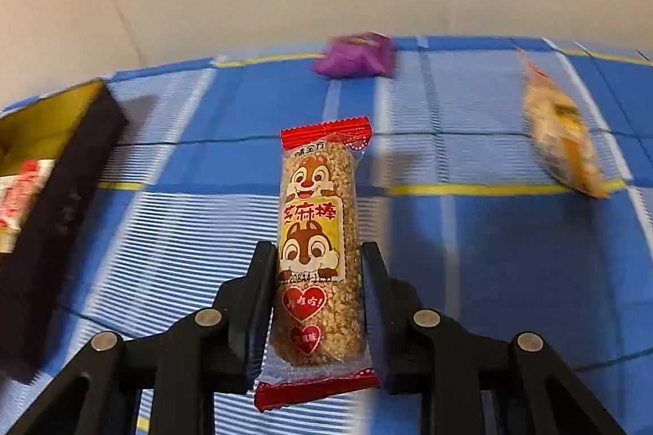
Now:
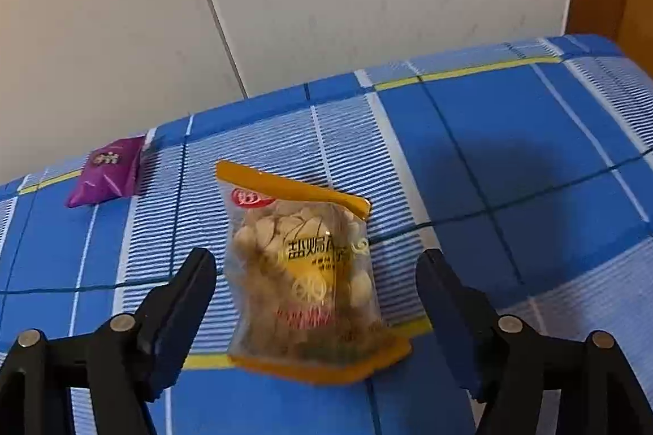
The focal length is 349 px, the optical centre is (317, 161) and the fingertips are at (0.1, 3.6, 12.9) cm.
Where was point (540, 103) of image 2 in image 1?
out of view
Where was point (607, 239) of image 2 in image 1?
out of view
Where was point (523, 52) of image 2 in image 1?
[647, 57]
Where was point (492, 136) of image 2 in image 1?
[634, 99]
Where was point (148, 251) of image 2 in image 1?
[411, 114]
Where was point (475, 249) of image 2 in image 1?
[634, 153]
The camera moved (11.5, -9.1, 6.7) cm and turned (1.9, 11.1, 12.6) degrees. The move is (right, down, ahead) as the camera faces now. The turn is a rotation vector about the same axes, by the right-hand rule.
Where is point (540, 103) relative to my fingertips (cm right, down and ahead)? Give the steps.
Same point in image 1: out of view, so can't triangulate
Depth by eye ≈ 21.4 cm
Right of the camera ≈ 16.3 cm
Down from the camera ≈ -4.2 cm
Offset = (right, down, depth) - fingertips = (16.3, -4.2, 21.4) - (0.1, 3.6, 12.9) = (16.2, -7.8, 8.5) cm
If I closed now, would that point be between the fingertips? no
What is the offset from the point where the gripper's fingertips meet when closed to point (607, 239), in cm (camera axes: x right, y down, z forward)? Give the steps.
Same point in image 1: out of view, so can't triangulate
Depth by eye ≈ 13.9 cm
Right of the camera ≈ 16.0 cm
Down from the camera ≈ 4.3 cm
Offset = (right, down, depth) - fingertips = (16.0, 4.3, 13.9) - (0.1, 3.6, 12.9) = (15.9, 0.7, 1.0) cm
If I closed now, would that point be between the fingertips? no
